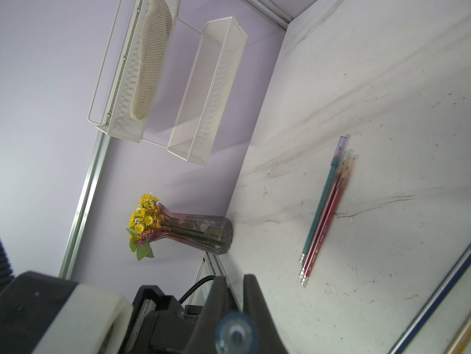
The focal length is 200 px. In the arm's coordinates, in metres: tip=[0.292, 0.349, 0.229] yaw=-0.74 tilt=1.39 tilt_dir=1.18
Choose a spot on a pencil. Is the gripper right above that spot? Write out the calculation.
Pencil: at (463, 262)
Where the gripper would land: (451, 320)
Offset right in the image ≈ 0.031 m
Offset up in the image ≈ 0.035 m
Image right, in the arm's axes = (cos(yaw), sin(yaw)) = (cos(-0.74), sin(-0.74)) = (0.738, -0.674)
Image up, in the arm's axes = (-sin(yaw), cos(yaw)) = (0.674, 0.738)
Move = offset right × image right + offset up × image up = 0.031 × (0.738, -0.674) + 0.035 × (0.674, 0.738) = (0.046, 0.005) m
Goal = tip + move = (0.292, 0.349) + (0.046, 0.005) = (0.338, 0.354) m
Length of the move = √(0.046² + 0.005²) = 0.046 m
Lined up (within 0.02 m)? 0.046 ≥ 0.02, so no
